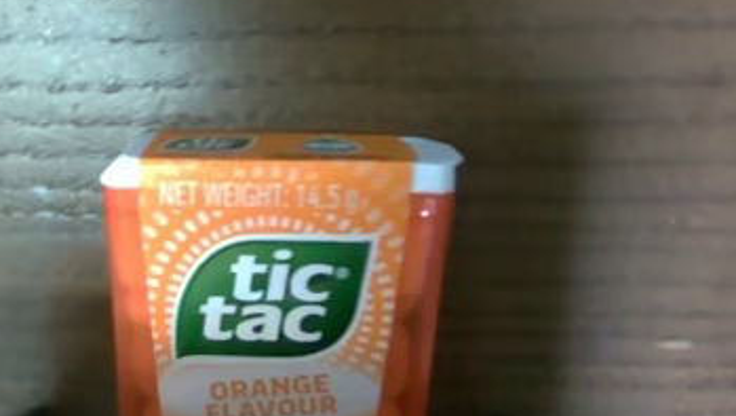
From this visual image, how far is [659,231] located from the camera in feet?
0.308

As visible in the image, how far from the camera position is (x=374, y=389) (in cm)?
8.0

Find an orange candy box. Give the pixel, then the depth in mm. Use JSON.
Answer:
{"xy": [281, 345], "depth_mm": 76}

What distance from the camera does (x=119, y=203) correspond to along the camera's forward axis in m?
0.070

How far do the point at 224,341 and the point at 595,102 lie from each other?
0.053 metres

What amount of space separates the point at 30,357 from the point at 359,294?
45mm

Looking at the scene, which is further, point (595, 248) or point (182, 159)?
point (595, 248)

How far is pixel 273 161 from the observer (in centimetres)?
7.2

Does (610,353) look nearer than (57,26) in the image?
No

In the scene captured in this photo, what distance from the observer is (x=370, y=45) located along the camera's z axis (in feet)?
0.267

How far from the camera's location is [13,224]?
0.078 meters

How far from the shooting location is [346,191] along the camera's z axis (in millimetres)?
73

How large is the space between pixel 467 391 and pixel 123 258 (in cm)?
5.1

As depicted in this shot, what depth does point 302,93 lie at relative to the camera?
80 millimetres

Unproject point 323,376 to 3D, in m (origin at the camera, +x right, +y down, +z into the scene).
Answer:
(-0.005, 0.019, 0.078)

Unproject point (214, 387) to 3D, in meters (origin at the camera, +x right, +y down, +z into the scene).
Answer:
(-0.018, 0.021, 0.077)
